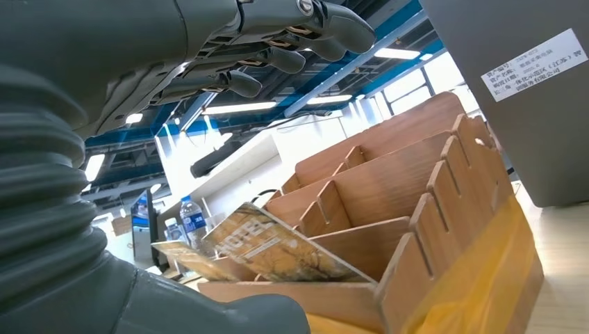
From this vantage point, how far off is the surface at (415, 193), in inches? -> 7.9 in.
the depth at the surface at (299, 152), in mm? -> 589 mm.
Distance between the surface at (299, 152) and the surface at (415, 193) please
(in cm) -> 39.8 cm.
